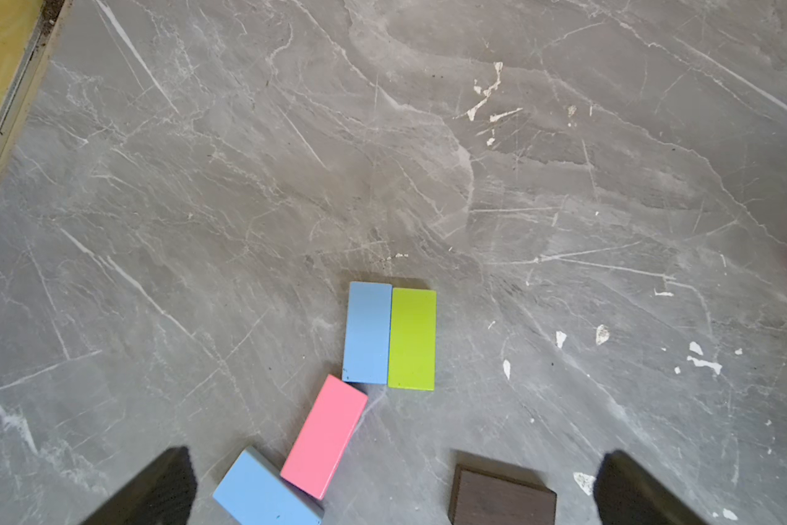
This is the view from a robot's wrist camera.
If a detector's box slid from the light blue block at <270, 508> onto the green block at <414, 304> by mistake, did it slide right or left?
right
To line the light blue block at <270, 508> up horizontally with the green block at <414, 304> in the image, which way should it slide, left or right?
right
